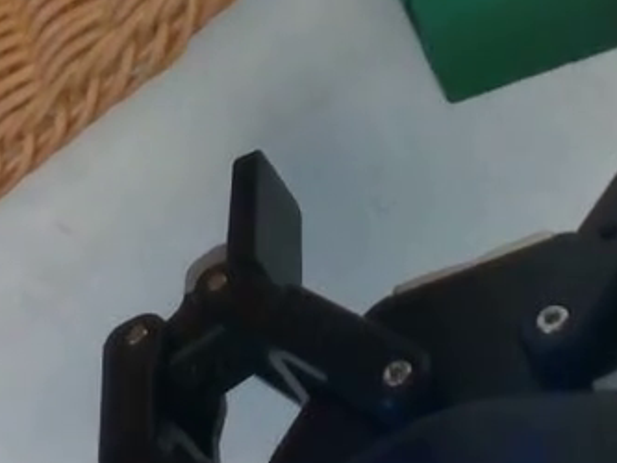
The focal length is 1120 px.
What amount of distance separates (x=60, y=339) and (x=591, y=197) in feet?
0.63

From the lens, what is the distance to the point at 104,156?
34.6 centimetres

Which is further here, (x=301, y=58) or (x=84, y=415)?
(x=84, y=415)

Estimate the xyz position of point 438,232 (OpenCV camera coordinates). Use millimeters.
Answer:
(42, 0, 366)

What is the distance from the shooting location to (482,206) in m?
0.36

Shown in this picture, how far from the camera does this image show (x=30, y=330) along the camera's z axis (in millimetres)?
404

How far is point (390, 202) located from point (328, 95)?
0.154 ft

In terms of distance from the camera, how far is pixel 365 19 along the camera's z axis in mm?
310

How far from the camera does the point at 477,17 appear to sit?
0.25m

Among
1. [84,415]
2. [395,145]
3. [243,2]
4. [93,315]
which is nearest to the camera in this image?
[243,2]

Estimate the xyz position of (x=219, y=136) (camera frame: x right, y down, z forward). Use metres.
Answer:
(-0.027, -0.029, 0.340)

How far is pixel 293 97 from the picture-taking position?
12.94 inches

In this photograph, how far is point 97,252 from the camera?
14.78 inches

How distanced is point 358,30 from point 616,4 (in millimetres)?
87

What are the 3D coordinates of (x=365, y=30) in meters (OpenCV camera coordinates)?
(0.016, -0.056, 0.312)

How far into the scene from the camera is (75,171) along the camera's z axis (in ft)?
1.15

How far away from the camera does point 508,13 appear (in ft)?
0.81

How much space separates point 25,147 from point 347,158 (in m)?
0.11

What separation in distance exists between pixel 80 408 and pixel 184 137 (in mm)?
145

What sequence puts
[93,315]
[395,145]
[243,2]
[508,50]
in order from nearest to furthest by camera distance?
[508,50]
[243,2]
[395,145]
[93,315]

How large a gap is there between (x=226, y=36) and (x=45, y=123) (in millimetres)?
69

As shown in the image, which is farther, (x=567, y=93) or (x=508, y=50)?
(x=567, y=93)
